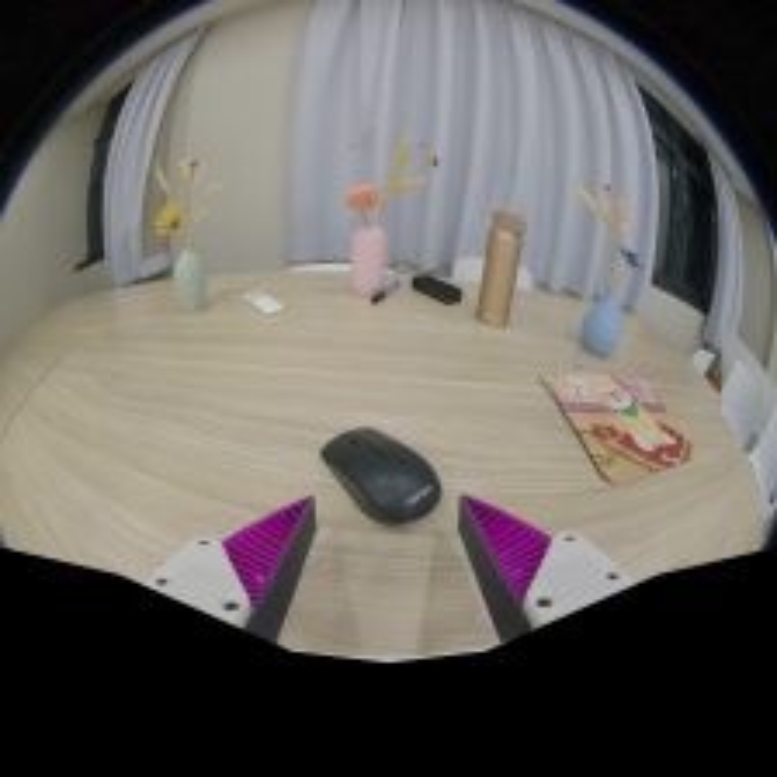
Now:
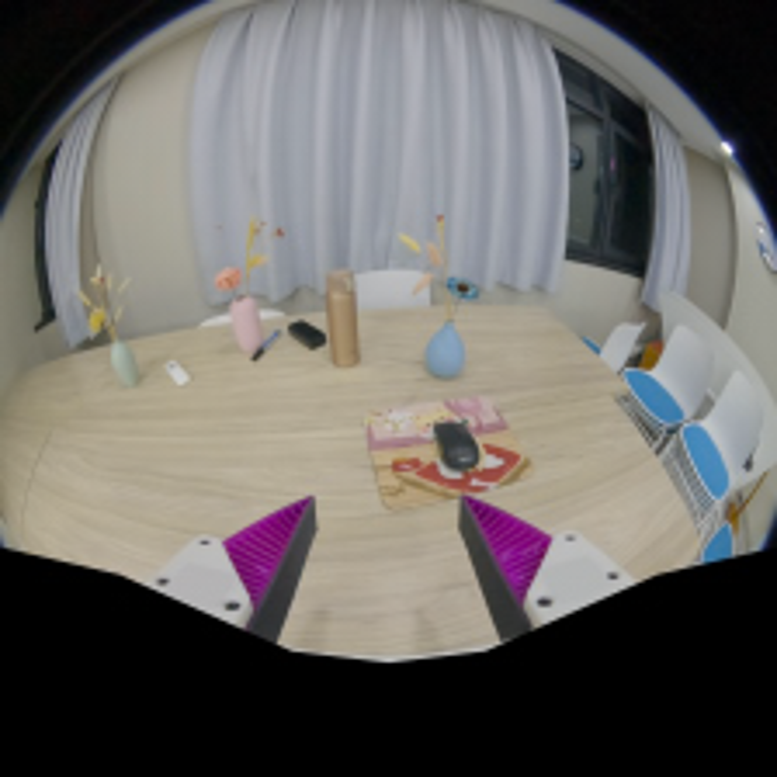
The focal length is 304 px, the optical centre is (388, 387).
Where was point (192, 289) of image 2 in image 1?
[273, 244]
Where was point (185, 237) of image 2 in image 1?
[276, 186]
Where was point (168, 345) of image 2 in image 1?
[247, 281]
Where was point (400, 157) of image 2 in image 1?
[515, 149]
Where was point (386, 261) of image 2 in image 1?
hidden
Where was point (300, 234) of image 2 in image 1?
[407, 204]
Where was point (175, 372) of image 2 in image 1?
[260, 302]
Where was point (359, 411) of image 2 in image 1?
[530, 369]
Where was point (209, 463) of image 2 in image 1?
[325, 402]
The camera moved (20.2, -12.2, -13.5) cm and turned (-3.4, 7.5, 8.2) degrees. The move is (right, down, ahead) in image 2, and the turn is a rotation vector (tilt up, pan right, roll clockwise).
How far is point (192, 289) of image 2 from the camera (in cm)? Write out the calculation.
In image 1: (273, 244)
Lens distortion: too large to triangulate
Depth by eye: about 112.2 cm
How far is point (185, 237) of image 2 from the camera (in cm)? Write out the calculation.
In image 1: (276, 186)
Lens distortion: too large to triangulate
Depth by eye: about 96.5 cm
